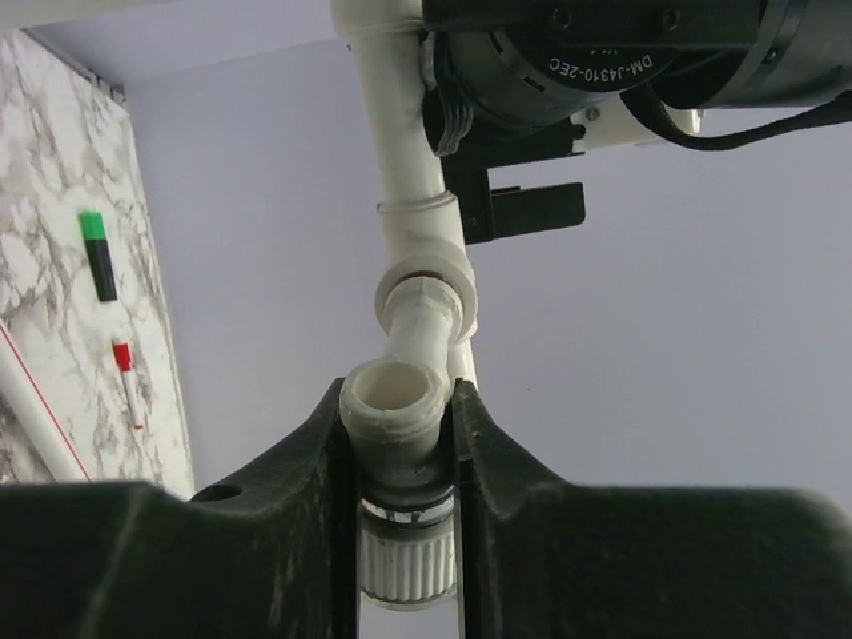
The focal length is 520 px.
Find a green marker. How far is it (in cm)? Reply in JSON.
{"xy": [93, 229], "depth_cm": 59.8}
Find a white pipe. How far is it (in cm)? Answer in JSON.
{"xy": [19, 389], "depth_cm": 44.7}
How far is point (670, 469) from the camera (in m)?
0.732
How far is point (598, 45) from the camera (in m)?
0.127
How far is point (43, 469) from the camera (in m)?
0.472
